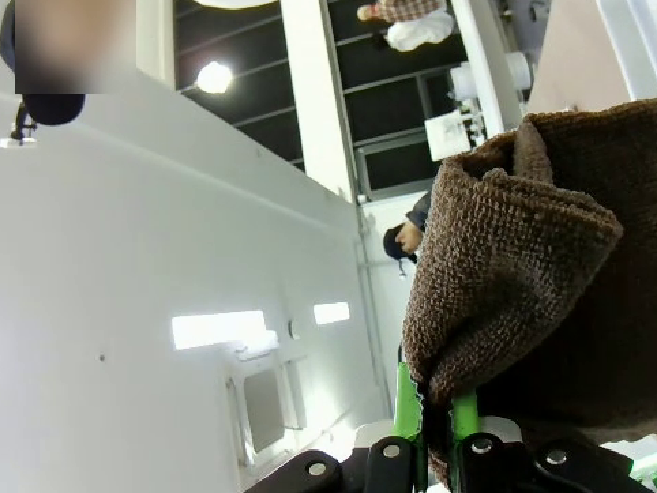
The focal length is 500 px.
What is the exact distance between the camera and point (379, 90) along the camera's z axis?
5.831m

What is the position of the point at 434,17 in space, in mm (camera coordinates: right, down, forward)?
(1021, -2237, 4423)

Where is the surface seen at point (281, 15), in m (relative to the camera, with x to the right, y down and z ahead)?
(-0.585, -2.834, 5.651)

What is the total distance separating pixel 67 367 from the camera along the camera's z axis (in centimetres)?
182.6

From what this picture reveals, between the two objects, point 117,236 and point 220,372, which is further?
point 220,372

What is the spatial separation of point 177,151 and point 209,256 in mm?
687

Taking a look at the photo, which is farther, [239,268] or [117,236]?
[239,268]

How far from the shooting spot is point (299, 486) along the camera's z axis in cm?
9.0

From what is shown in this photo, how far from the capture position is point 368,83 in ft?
19.161

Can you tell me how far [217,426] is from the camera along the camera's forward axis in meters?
2.673

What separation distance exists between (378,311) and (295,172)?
2.046m

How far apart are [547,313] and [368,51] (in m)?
6.144

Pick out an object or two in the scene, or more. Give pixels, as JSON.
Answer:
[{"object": "cloth", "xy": [590, 274]}]

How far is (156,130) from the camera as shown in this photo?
2789 mm

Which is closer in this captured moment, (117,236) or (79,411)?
(79,411)

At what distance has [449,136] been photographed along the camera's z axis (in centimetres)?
496.1

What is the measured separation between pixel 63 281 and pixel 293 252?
2.477m

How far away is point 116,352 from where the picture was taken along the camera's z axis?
6.945 ft
